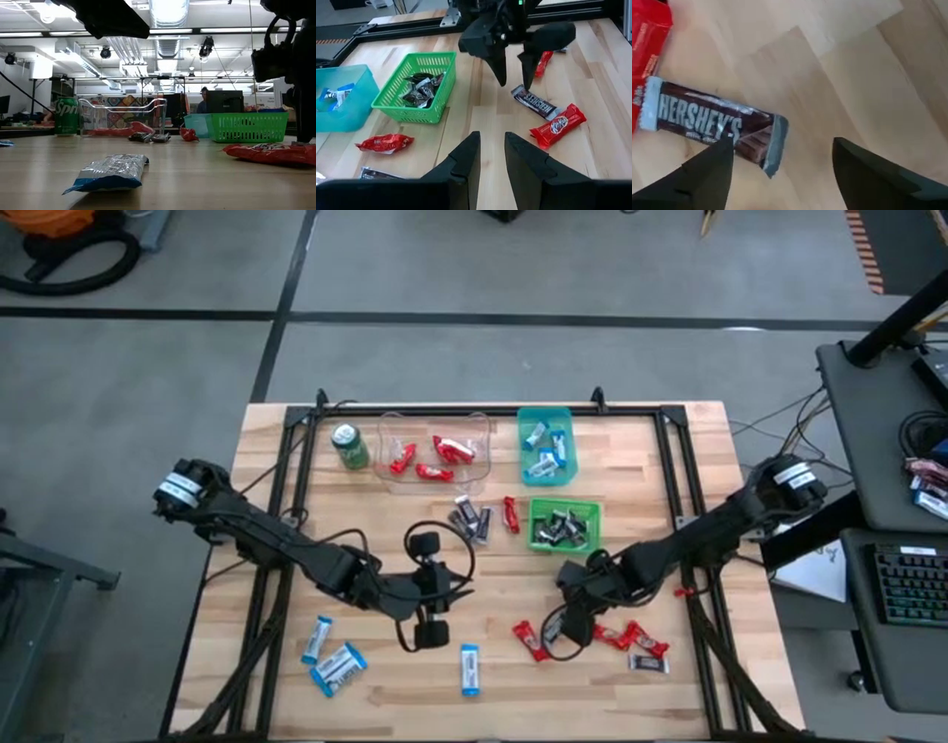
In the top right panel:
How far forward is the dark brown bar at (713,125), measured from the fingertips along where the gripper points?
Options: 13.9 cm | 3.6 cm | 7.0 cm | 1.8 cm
1.8 cm
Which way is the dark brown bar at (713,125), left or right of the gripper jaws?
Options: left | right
left
